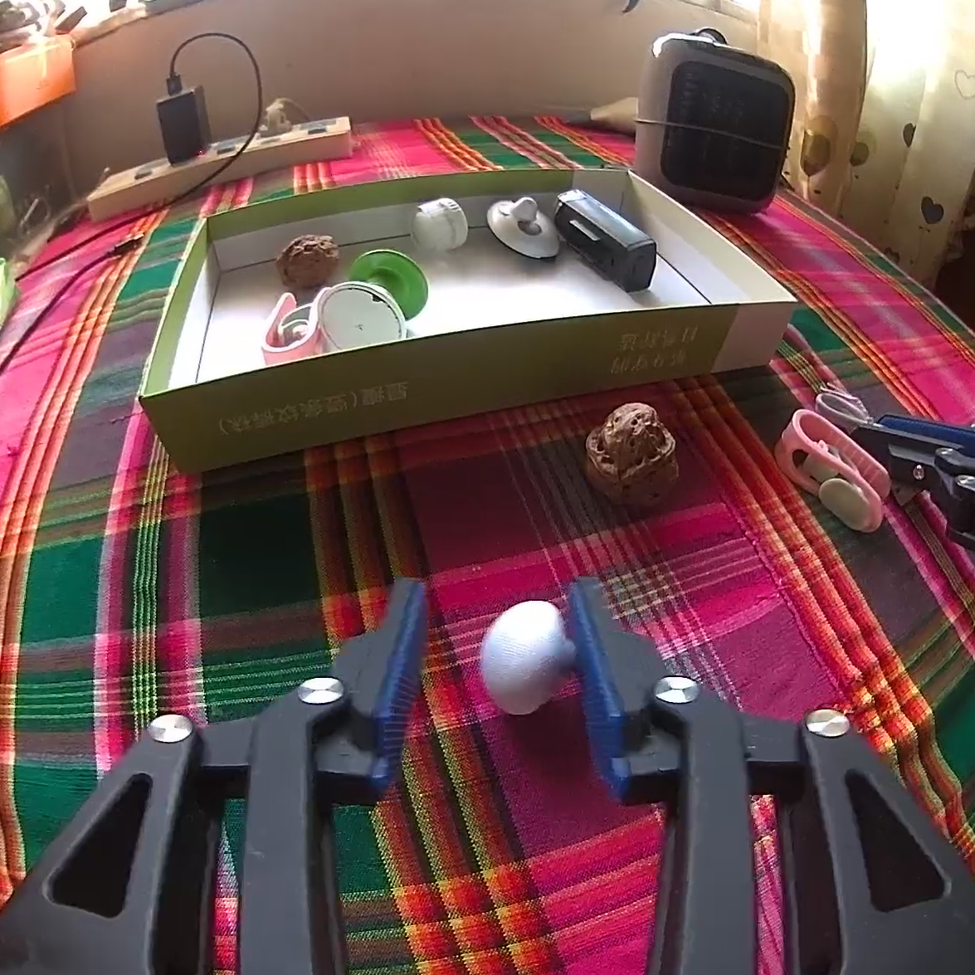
Which way, rightward or leftward in the camera's view, must the walnut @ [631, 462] be slid to knock into the pink clip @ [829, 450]?
A: leftward
B: rightward
B

Suppose the frame gets spun around a half turn. Would the pink clip then be to the left or right of the walnut?
A: right
B: left
B

